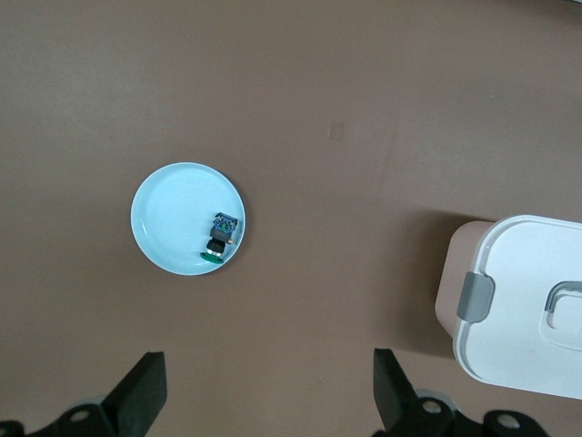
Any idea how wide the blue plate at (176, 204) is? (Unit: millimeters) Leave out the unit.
185
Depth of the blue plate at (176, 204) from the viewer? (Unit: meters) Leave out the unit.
0.581
